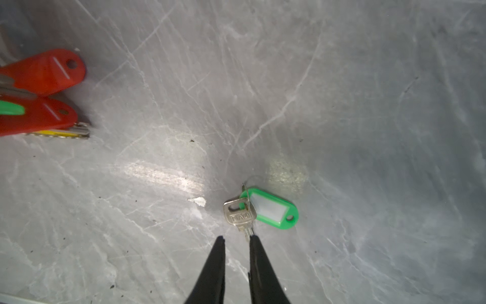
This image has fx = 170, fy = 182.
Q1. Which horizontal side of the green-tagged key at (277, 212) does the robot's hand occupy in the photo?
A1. Left

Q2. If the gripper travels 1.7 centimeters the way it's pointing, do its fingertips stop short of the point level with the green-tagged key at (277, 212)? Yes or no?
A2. Yes

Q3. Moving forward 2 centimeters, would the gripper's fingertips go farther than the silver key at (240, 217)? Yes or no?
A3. No

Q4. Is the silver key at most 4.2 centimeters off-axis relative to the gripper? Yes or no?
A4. Yes

